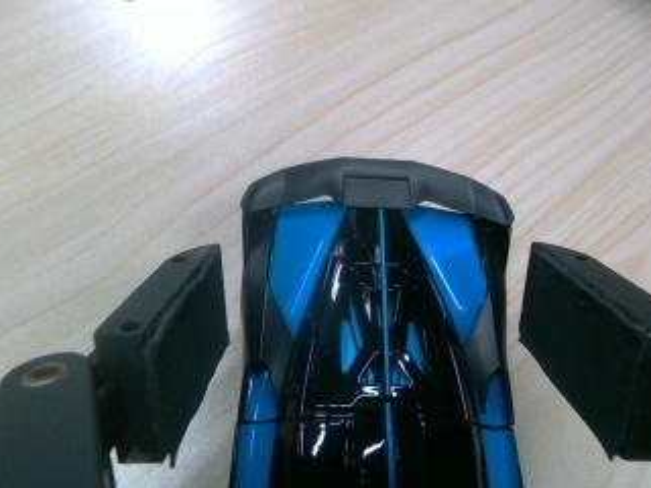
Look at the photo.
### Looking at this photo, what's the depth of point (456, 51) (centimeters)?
Roughly 18.5 cm.

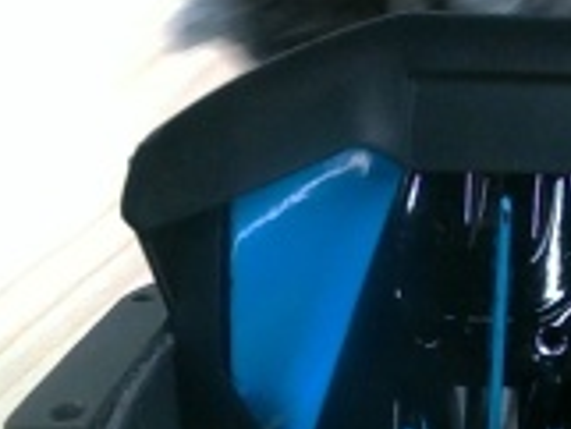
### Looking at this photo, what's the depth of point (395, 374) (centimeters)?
Roughly 7.5 cm.

